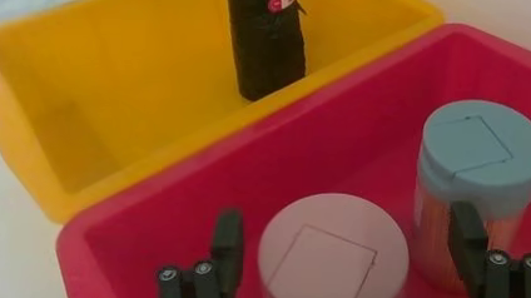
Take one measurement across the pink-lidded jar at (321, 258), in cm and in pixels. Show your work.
True size ≈ 4.9 cm
Endpoints: (258, 262), (408, 253)
Size in pixels = √((408 - 258)² + (262 - 253)²) = 150 px
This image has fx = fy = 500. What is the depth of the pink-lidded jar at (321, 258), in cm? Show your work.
Distance = focal length · true size / size in pixels = 500 · 4.9 / 150 = 16.3 cm
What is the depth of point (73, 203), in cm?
19.4
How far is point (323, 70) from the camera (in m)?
0.260
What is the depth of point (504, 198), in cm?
18.6
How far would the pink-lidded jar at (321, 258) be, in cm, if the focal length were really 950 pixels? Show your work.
Distance = focal length · true size / size in pixels = 950 · 4.9 / 150 = 31.0 cm
